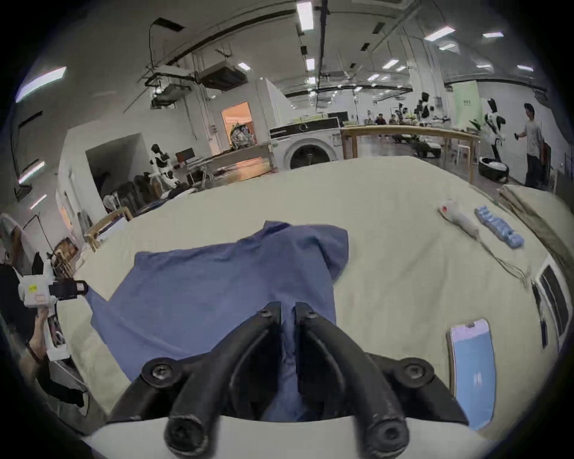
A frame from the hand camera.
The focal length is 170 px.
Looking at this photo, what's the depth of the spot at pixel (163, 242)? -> 20.5 in
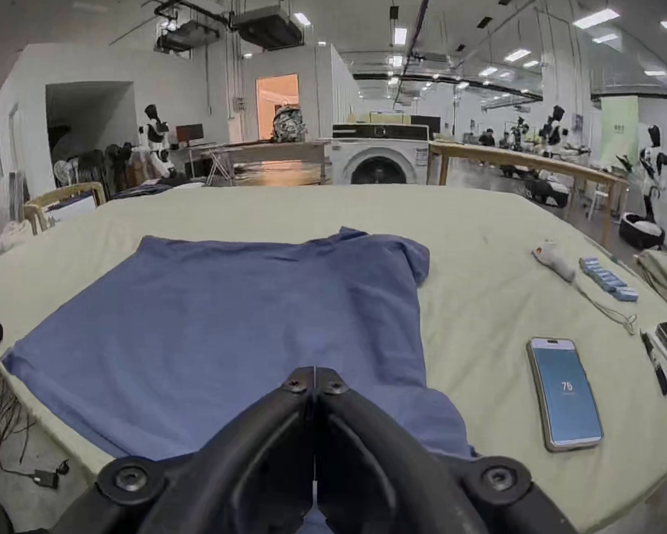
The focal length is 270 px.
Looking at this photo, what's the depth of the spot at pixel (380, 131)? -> 56.6 in
